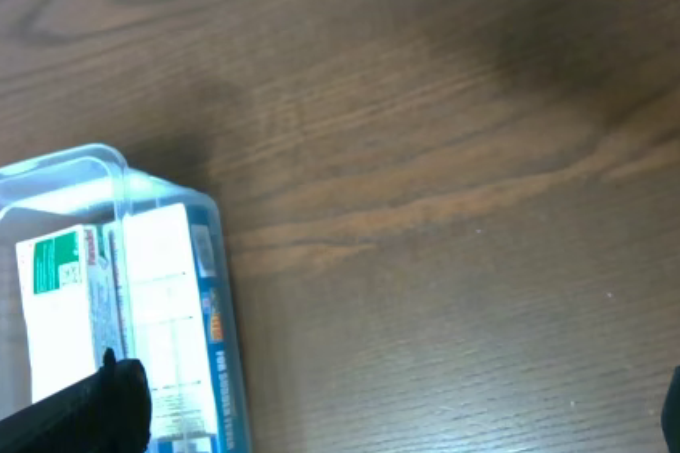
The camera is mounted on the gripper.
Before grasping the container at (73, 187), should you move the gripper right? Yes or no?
No.
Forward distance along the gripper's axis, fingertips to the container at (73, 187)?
20.5cm.
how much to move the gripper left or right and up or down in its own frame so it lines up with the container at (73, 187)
19.3cm left / 3.8cm down.
